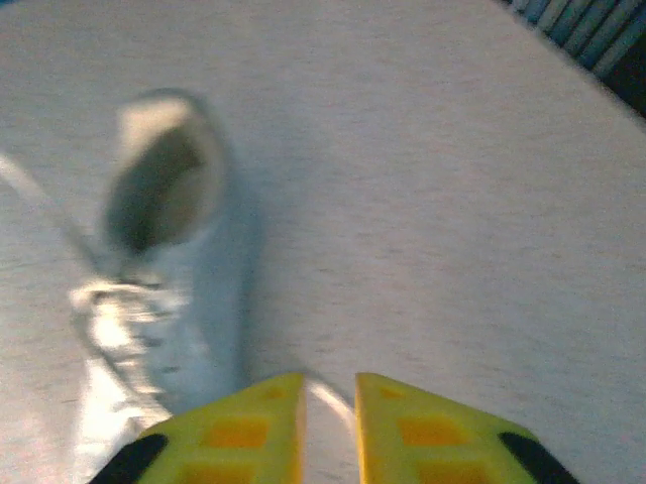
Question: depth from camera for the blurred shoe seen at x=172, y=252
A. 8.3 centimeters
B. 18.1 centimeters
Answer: B

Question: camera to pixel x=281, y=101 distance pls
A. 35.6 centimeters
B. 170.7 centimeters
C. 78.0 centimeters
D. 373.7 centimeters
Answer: A

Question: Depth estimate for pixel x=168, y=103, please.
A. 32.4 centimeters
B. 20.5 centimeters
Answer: B

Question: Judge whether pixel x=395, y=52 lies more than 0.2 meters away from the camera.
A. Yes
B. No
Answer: A

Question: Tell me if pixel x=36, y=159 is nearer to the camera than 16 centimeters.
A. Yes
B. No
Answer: B

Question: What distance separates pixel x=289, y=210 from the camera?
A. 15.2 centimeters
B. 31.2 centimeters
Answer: B

